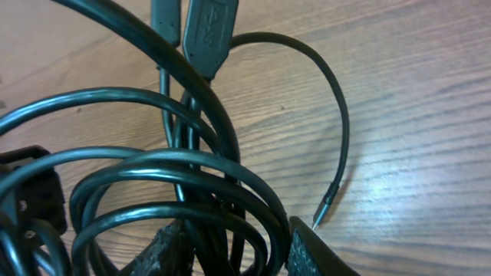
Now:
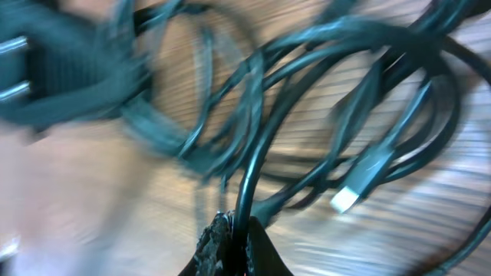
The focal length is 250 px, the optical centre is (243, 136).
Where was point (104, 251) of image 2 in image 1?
out of view
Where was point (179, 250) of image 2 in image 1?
out of view
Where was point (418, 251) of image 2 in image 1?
out of view
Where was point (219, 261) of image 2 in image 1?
on the gripper
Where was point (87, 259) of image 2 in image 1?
out of view
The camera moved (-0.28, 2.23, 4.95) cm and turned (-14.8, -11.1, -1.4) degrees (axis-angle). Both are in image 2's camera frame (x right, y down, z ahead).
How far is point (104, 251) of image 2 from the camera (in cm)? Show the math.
Match in image 1: out of view, so can't triangulate
Depth: about 40.0 cm
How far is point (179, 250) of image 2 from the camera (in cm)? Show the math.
Match in image 1: out of view, so can't triangulate
Depth: about 28.6 cm
